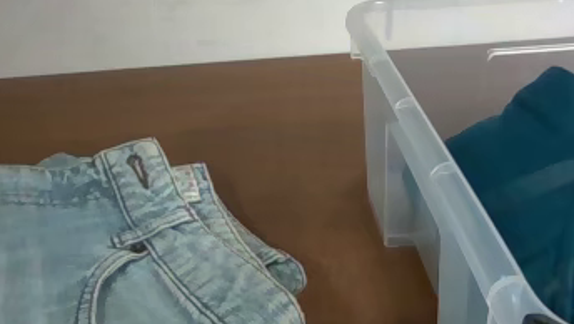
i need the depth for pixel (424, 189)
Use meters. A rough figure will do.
It's 0.20 m away.

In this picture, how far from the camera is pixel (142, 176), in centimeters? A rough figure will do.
Maybe 36 cm.

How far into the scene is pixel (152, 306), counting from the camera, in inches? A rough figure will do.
Its depth is about 11 in.

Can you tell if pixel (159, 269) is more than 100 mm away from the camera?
Yep.

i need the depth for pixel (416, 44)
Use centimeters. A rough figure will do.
36 cm, roughly.

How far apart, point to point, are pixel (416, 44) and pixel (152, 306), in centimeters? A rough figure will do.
About 23 cm.

